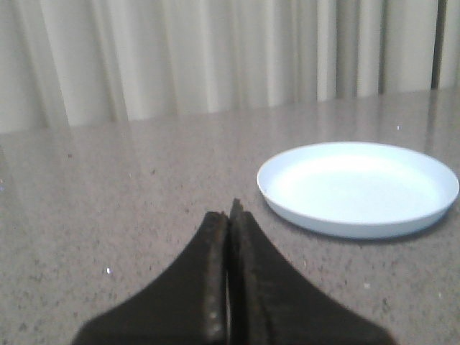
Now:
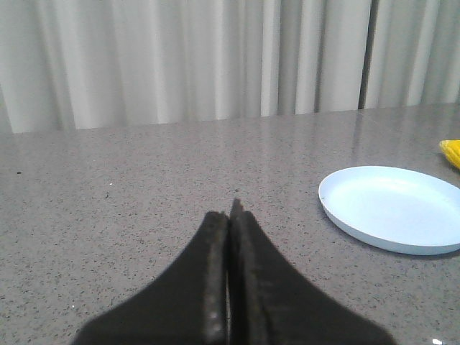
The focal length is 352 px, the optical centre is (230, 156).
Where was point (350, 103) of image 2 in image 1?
[421, 83]
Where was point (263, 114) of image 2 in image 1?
[320, 99]
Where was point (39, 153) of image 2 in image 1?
[91, 141]
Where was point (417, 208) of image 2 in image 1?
out of view
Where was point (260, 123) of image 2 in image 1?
[317, 108]
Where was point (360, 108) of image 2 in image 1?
[433, 88]
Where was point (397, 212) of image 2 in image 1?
out of view
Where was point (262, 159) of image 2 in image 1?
[321, 140]
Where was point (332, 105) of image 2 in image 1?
[400, 86]
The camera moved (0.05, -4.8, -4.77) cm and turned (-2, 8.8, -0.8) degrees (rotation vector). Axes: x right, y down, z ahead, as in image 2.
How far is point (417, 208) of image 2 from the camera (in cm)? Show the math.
In image 1: out of view, so can't triangulate
Depth ~ 44.4 cm
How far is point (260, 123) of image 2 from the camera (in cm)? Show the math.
In image 1: (317, 108)
Lens distortion: small
With the camera's turn undone = (317, 108) rotated by (2, -8.8, 0.8) degrees = (262, 98)
Disparity in y = 98 - 123 = -25 px
Pixels from centre = 98 - 156 = -58 px
Depth = (focal length * move down - pixels from centre * move ahead) / disparity = (352 * (-4.8) - (-58) * (-4.77)) / (-25) = (-1689.6 - 276.66) / (-25) = -1966.26 / (-25) = 78.7 cm
